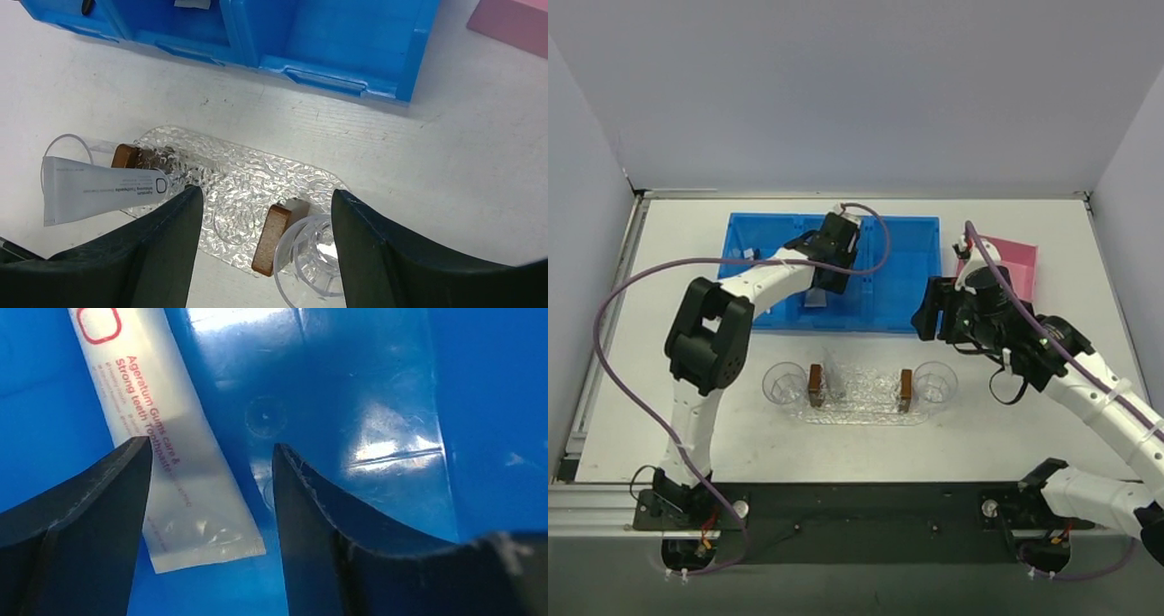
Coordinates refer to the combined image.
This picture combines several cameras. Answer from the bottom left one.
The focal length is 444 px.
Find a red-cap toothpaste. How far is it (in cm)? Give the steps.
Pixel: (120, 361)
Edges: (89, 371), (176, 341)
Size in the image = √((176 − 89)² + (371 − 341)²) = 92 px
True size ≈ 3.0 cm
Depth = focal length × true size / size in the image = 444 × 3.0 / 92 = 14.5 cm
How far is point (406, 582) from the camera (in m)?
0.04
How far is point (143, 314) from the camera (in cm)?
14.0
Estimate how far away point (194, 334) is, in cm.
16.6
